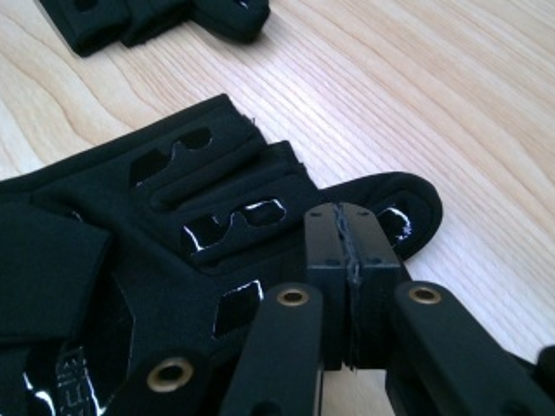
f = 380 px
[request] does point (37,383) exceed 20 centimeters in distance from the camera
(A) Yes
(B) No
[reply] (B)
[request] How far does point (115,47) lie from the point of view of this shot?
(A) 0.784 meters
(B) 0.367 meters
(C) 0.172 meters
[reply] (C)
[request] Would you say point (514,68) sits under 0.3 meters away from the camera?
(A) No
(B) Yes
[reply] (B)
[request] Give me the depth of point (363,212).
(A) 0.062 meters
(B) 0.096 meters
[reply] (B)
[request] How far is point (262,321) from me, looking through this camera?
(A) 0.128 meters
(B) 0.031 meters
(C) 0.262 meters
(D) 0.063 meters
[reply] (D)
